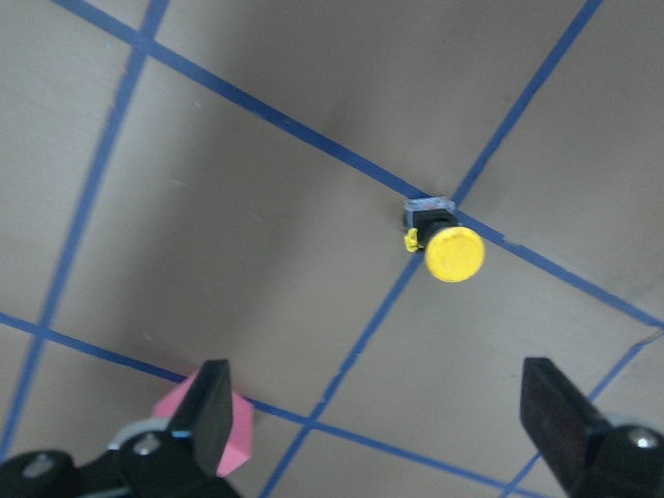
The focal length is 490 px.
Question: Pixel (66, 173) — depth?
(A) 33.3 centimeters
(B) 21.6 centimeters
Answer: A

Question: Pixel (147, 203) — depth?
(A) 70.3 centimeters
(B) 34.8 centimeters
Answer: B

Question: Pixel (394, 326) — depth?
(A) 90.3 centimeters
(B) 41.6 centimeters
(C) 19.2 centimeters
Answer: B

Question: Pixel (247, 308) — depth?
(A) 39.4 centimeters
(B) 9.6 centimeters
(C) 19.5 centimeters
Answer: A

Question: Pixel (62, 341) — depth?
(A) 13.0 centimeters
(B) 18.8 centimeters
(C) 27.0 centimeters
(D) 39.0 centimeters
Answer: D

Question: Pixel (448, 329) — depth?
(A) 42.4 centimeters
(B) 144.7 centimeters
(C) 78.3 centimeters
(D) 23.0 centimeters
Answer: A

